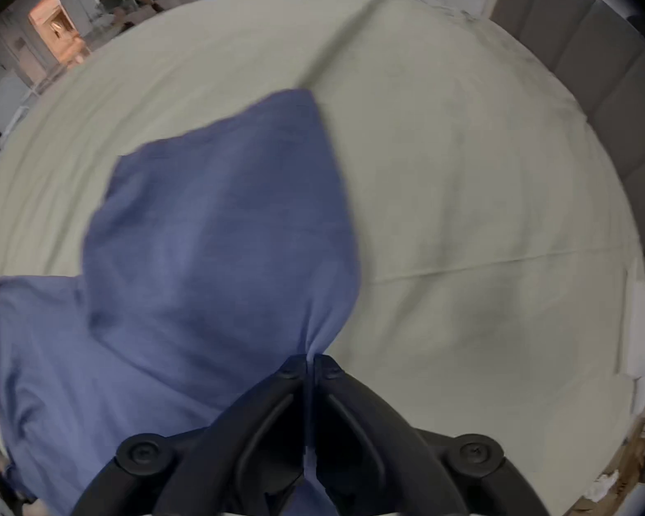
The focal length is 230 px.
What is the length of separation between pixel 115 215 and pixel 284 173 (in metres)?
0.12

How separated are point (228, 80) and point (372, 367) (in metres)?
0.24

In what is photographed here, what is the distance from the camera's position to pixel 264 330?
103mm

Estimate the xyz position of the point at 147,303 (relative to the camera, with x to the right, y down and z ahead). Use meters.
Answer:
(-0.097, 0.025, 0.105)

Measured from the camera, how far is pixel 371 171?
0.13 metres

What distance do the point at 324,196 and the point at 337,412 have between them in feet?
0.33

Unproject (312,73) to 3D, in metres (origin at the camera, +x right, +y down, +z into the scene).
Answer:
(-0.006, -0.155, 0.157)

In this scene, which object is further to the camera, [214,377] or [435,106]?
[435,106]

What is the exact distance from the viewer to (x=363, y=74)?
162 mm

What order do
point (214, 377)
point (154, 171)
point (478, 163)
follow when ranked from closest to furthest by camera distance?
point (214, 377)
point (154, 171)
point (478, 163)

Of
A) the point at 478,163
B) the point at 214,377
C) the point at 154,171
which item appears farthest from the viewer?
the point at 478,163

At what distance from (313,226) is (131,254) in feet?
0.37

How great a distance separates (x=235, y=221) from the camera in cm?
11.3

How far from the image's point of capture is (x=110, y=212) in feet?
0.37

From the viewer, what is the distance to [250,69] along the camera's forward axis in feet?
0.52

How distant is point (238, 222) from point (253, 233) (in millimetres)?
10

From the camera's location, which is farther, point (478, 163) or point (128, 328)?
point (478, 163)

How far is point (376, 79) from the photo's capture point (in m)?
0.16

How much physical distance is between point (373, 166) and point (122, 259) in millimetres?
167

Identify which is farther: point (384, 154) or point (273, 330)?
point (384, 154)

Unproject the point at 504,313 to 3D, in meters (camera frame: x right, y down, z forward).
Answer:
(0.115, 0.034, 0.116)

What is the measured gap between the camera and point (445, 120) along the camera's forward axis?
15.4cm

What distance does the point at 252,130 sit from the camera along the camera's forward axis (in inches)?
4.93
